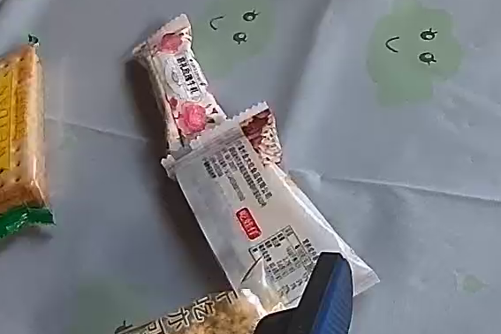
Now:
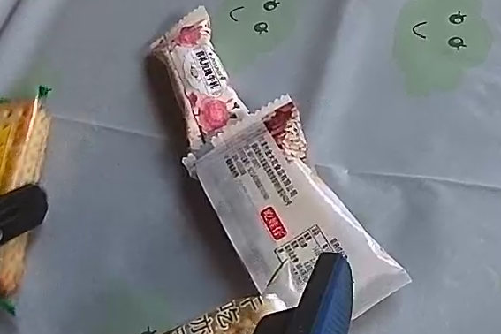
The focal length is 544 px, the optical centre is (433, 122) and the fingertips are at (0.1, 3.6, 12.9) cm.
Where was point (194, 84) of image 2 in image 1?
[175, 89]
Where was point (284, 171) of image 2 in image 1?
[259, 174]
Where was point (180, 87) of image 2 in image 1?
[161, 91]
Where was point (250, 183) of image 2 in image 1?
[227, 184]
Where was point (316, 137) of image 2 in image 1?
[291, 143]
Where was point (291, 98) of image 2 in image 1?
[267, 105]
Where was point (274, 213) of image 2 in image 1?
[249, 214]
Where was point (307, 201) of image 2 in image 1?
[281, 204]
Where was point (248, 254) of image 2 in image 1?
[223, 252]
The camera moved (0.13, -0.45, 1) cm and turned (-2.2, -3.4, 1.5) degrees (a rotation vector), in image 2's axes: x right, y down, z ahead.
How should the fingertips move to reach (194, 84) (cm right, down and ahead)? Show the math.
Same point in image 1: (175, 89)
Lens distortion: too large to triangulate
Depth ≈ 21.6 cm
Right of the camera ≈ -10.2 cm
Down from the camera ≈ -1.6 cm
From the fingertips = (right, down, depth) - fingertips = (-10.2, -1.6, 21.6) - (0.1, 3.6, 12.9) = (-10.3, -5.2, 8.7) cm
Would closing now pinch that exact spot? no
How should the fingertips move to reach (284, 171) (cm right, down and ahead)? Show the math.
Same point in image 1: (259, 174)
Lens distortion: small
Corrected for the turn = (259, 174) rotated by (2.2, 3.4, -1.5) degrees = (296, 156)
Shift in y = 156 - 171 = -15 px
Pixels from centre = 156 - 122 = 34 px
Depth = (focal length · move down - pixels from centre · move ahead) / shift = (544 · (-0.45) - 34 · 1) / (-15) = (-244.8 - 34) / (-15) = -278.8 / (-15) = 18.6 cm
Right of the camera ≈ -5.3 cm
Down from the camera ≈ 1.7 cm
From the fingertips = (right, down, depth) - fingertips = (-5.3, 1.7, 18.6) - (0.1, 3.6, 12.9) = (-5.4, -1.9, 5.7) cm
Would closing now pinch that exact spot? no
